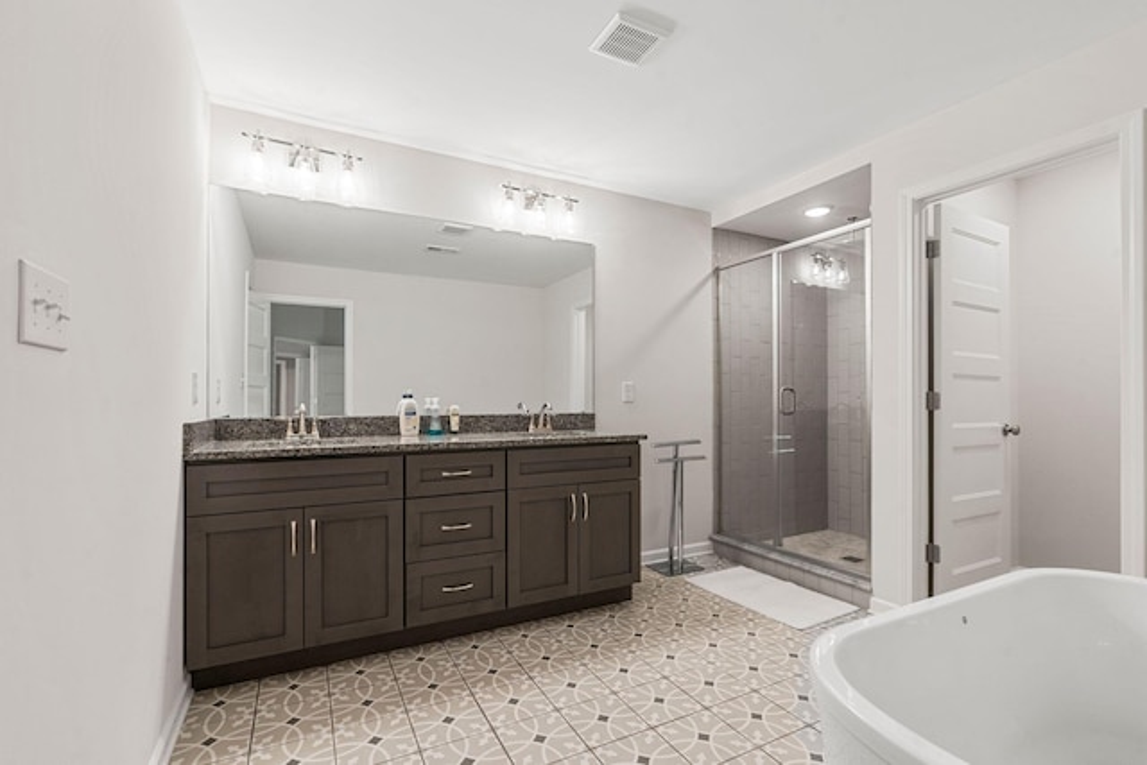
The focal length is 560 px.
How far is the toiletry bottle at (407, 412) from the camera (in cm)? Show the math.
Opposite edges: (407, 391), (410, 438)
Actual size ≈ 23.7 cm
Size in the image = √((410 - 407)² + (438 - 391)²) = 47 px
Distance from the camera = focal length × actual size / size in the image = 560 × 23.7 / 47 = 282.4 cm
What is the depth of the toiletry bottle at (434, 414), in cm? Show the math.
Opposite edges: (432, 397), (435, 436)
Actual size ≈ 20.5 cm
Size in the image = √((435 - 432)² + (436 - 397)²) = 39 px
Distance from the camera = focal length × actual size / size in the image = 560 × 20.5 / 39 = 294.4 cm
